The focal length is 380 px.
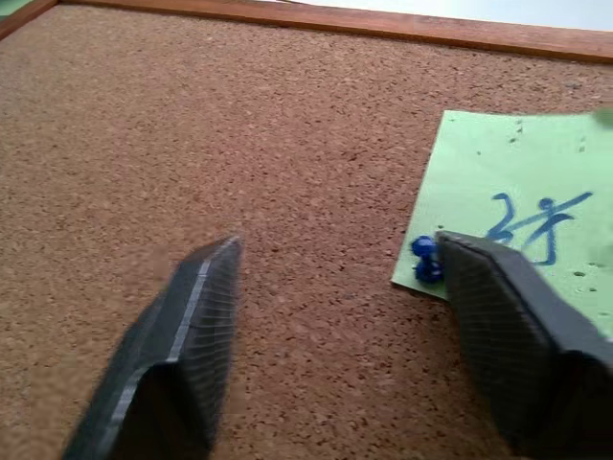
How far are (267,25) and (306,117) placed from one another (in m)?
0.080

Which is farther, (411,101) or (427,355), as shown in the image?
(411,101)

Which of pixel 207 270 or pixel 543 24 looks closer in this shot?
pixel 207 270

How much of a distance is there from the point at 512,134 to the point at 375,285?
0.242ft

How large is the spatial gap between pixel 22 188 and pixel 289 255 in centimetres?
11.5

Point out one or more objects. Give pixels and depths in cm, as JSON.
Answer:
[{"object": "blue pushpin", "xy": [424, 258], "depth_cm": 10.1}, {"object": "green note", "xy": [518, 201], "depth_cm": 11.1}]

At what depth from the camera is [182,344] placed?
6.5 centimetres

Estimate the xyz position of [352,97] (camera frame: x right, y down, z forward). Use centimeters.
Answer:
(2.1, -5.4, 15.2)

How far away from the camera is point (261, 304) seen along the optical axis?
0.345 ft

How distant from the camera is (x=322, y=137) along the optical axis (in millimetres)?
140

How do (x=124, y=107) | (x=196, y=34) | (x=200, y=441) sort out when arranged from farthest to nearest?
(x=196, y=34), (x=124, y=107), (x=200, y=441)

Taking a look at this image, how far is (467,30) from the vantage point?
16.4 centimetres

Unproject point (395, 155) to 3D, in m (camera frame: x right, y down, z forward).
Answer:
(0.032, -0.026, 0.130)

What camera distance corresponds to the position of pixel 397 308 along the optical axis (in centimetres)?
10.0

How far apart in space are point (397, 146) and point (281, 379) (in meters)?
0.087

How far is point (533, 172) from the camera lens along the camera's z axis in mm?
116

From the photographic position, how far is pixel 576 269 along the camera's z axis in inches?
3.81

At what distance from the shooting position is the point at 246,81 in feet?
0.549
